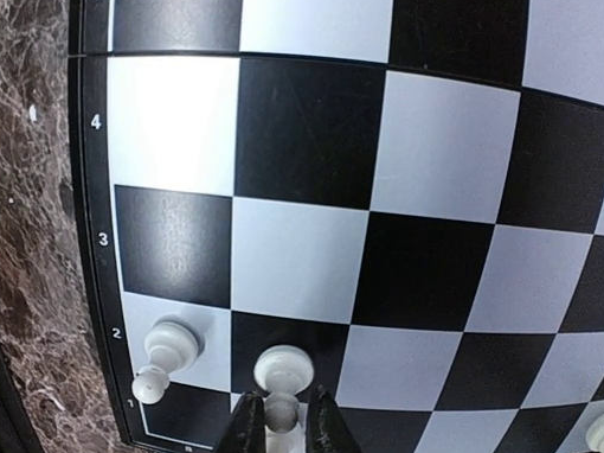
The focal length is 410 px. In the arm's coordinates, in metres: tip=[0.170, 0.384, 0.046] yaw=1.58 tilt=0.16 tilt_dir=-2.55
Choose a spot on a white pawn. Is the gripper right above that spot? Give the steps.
White pawn: pixel (283, 370)
Going straight down, the gripper lands at: (288, 386)
Gap right in the image ≈ -0.001 m
Gap up in the image ≈ 0.005 m
Image right, in the arm's axes = (cos(yaw), sin(yaw)) = (cos(1.58), sin(1.58)) = (-0.009, 1.000)
Image up, in the arm's axes = (-sin(yaw), cos(yaw)) = (-1.000, -0.009)
Move = gap right * image right + gap up * image up = -0.001 * (-0.009, 1.000) + 0.005 * (-1.000, -0.009) = (-0.005, -0.001) m
Target = tip + move = (0.170, 0.384) + (-0.005, -0.001) = (0.165, 0.383) m
Length of the move = sqrt((-0.005)^2 + (-0.001)^2) = 0.005 m
Lined up (within 0.02 m)? 0.005 < 0.02, so yes
